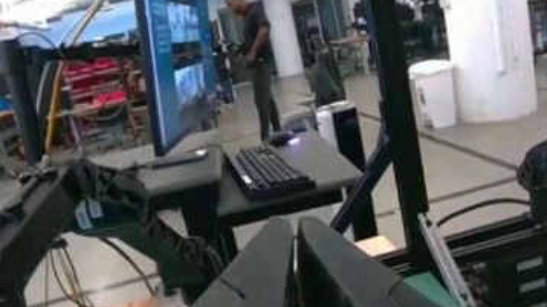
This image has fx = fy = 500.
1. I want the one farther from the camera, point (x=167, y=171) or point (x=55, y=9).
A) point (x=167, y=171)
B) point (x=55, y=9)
B
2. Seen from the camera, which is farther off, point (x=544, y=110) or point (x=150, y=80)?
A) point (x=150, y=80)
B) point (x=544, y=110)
B
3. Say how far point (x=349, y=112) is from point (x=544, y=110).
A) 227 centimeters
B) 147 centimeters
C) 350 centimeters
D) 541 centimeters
C
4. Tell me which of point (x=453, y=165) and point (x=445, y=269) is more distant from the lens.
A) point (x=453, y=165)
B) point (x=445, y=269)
A
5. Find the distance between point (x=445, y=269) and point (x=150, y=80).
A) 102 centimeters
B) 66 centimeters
B
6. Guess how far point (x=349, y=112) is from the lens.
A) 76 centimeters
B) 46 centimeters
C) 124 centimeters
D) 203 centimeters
D
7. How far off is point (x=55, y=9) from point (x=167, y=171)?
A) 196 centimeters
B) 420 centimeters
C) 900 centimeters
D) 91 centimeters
B
